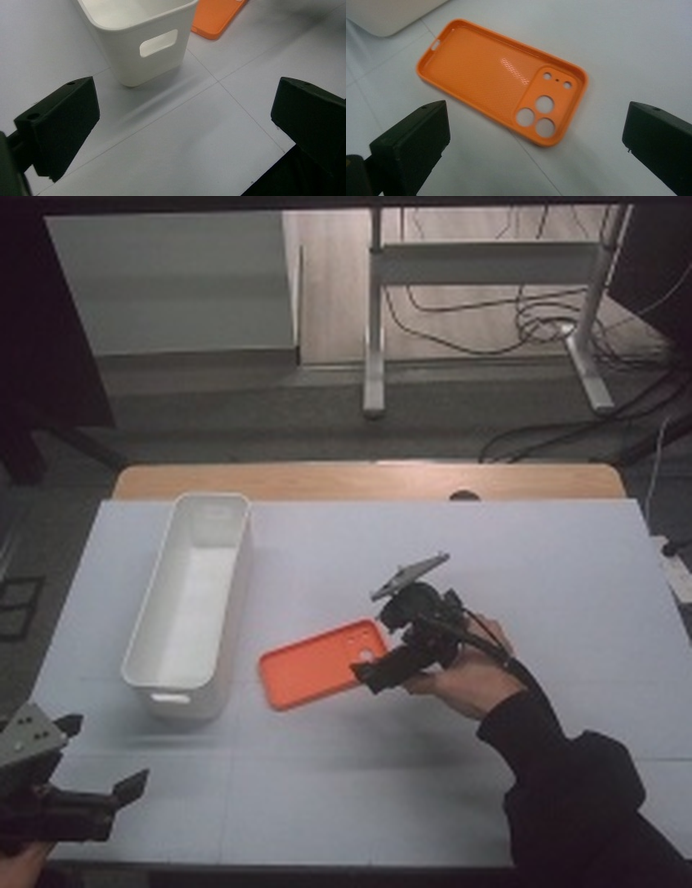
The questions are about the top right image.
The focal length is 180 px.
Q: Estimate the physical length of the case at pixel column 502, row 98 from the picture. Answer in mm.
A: 156 mm
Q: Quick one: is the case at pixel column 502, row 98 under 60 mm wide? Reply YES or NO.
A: NO
